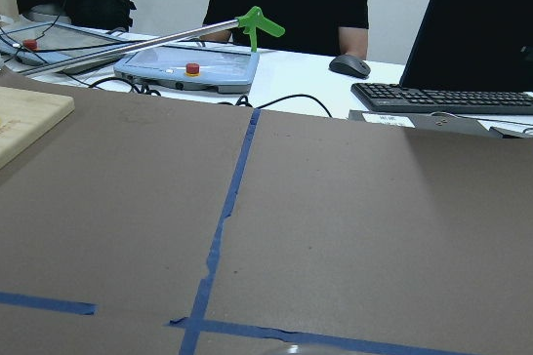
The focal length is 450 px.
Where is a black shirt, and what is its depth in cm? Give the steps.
Position in the image: (313, 1)
Edge pixels: (207, 11), (367, 11)
Apparent size = 367 - 207 = 160 px
Physical size ~ 49.8 cm
Depth = focal length * physical size / apparent size = 450 * 49.8 / 160 = 140.1 cm
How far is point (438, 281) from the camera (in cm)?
37.9
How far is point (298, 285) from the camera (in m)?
0.360
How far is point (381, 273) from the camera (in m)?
0.380
